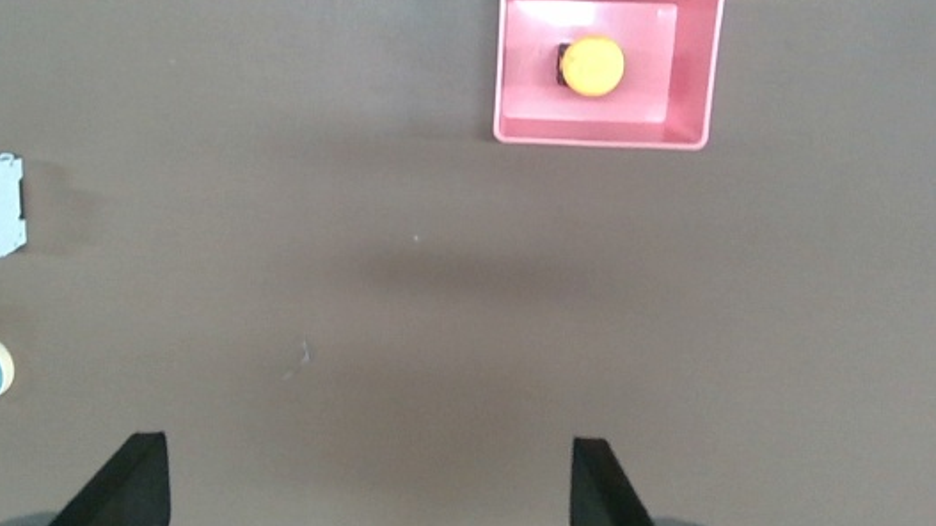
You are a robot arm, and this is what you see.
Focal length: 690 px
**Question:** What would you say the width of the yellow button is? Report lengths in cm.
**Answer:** 4.1 cm

